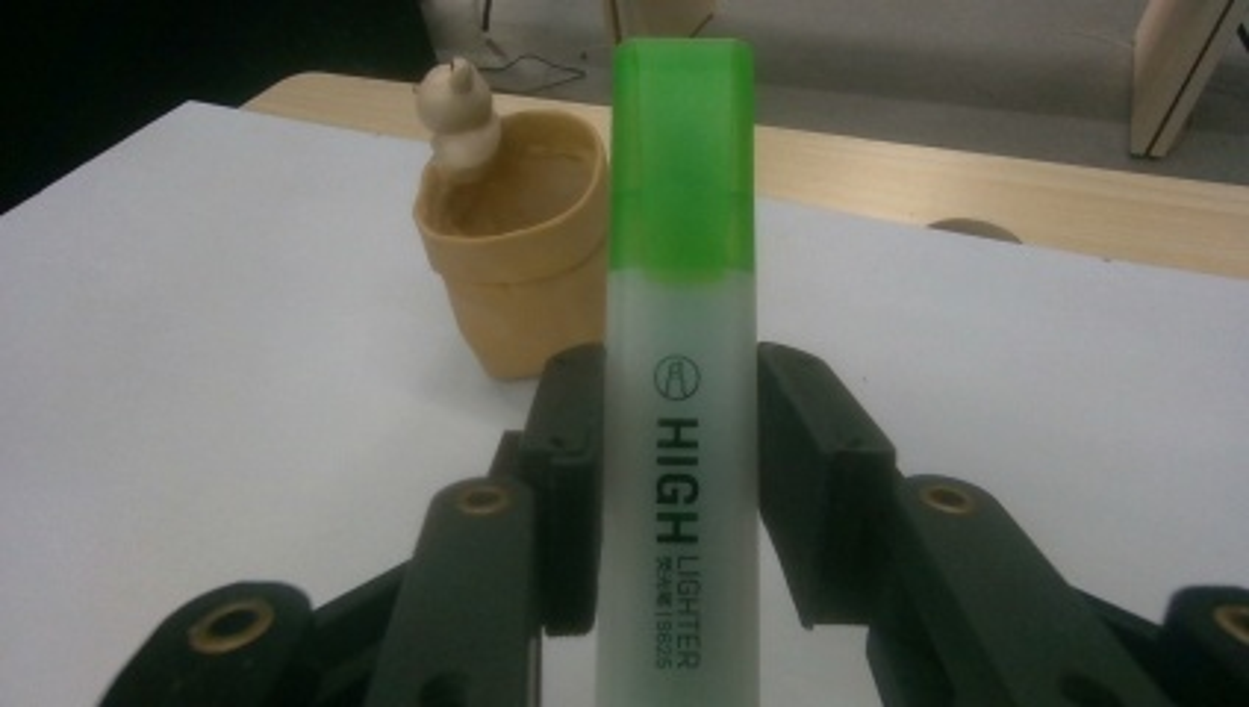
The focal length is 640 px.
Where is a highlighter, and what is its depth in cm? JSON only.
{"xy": [678, 570], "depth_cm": 8.5}
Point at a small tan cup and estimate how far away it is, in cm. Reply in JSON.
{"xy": [534, 266], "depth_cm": 20.5}
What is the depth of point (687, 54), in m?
0.10
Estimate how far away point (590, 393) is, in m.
0.09
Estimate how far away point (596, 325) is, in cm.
23.7
